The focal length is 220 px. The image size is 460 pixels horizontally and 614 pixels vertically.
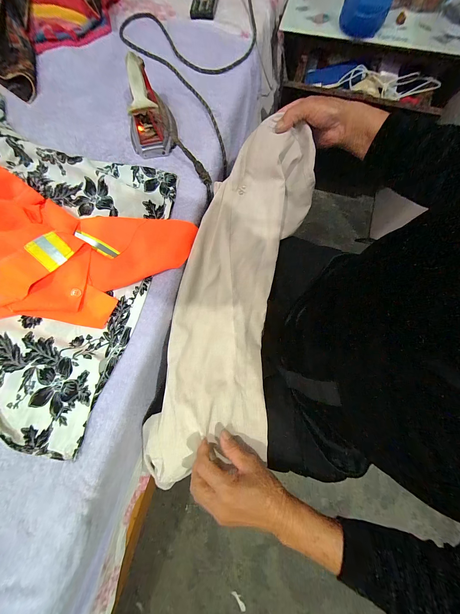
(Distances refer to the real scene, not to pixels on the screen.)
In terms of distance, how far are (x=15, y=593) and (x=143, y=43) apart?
1.010m

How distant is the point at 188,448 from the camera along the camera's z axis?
0.329 metres

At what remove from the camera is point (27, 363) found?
35.1 centimetres

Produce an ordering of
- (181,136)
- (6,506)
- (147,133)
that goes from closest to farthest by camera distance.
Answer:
(6,506)
(147,133)
(181,136)

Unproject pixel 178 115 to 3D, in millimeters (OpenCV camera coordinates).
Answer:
(-112, -415, 470)

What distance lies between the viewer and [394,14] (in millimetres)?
518

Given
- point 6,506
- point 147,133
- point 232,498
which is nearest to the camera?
point 232,498

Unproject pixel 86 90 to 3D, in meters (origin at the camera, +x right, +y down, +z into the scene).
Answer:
(-0.326, -0.492, 0.492)

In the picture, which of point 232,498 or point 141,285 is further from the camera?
point 141,285

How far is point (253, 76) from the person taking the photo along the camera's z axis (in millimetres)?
546

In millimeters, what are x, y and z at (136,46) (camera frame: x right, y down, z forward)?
(-220, -608, 506)

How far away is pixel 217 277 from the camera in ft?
1.407

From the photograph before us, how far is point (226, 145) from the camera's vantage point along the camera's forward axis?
49.5 cm

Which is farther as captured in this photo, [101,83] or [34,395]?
[101,83]

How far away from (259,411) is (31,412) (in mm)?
358

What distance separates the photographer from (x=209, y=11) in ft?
1.705

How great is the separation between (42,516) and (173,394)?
0.236m

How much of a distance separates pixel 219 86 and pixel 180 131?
14.6 cm

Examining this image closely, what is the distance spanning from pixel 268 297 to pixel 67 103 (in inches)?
24.75

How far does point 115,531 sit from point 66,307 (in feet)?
1.480

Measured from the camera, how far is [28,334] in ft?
1.176

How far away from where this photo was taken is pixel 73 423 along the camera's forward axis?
33.1 cm

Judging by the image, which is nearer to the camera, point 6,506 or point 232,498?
point 232,498
